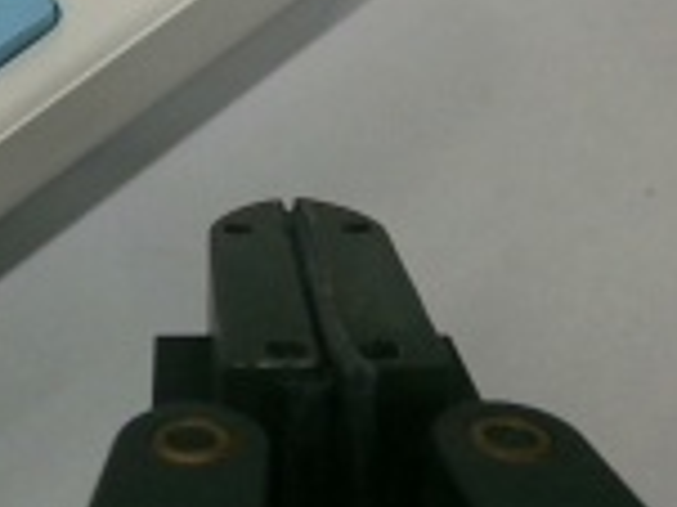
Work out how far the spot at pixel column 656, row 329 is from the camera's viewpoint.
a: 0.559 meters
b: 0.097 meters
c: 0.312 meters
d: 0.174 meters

d

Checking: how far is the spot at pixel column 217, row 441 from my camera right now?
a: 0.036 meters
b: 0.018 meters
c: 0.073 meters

c

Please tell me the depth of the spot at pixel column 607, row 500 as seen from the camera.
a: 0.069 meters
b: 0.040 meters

a

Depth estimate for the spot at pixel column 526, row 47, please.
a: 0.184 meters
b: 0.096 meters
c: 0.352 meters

a

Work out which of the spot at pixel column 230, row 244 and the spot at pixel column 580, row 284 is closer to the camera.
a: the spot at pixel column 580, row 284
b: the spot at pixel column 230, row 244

b

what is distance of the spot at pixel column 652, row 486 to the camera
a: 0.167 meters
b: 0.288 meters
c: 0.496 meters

a

